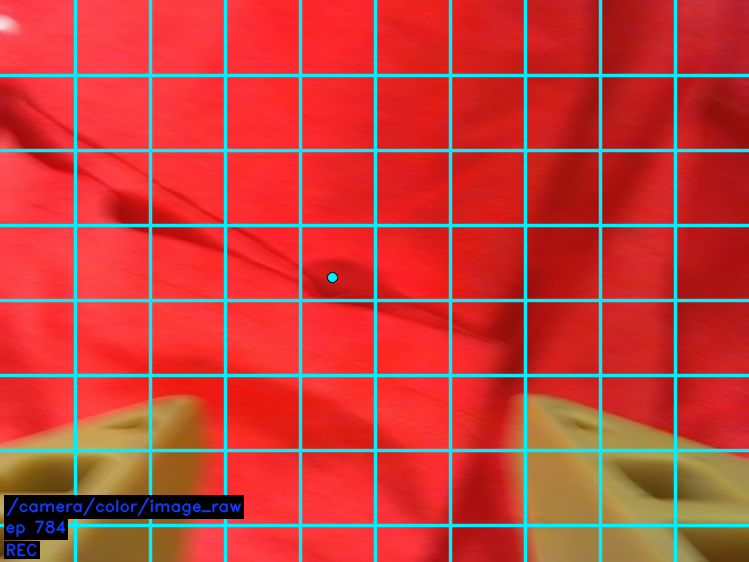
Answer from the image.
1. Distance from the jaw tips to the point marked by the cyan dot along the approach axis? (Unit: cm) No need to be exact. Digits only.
6
